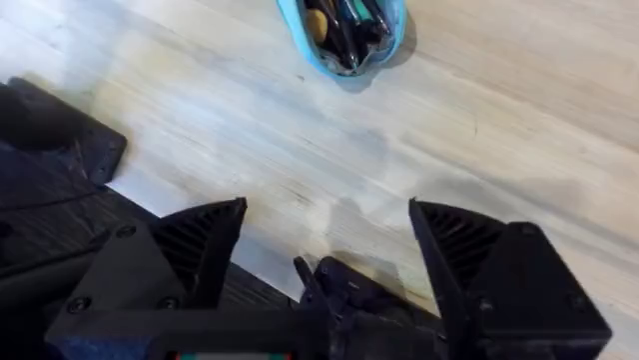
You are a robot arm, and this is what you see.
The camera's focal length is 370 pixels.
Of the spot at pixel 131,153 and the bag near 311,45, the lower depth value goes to the bag near 311,45.
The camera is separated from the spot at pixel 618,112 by 36 centimetres.
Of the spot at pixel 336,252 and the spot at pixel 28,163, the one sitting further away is the spot at pixel 28,163.
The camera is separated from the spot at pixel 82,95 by 49 centimetres.
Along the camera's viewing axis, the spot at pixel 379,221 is 41 centimetres out.
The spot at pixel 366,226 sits 42 centimetres from the camera.
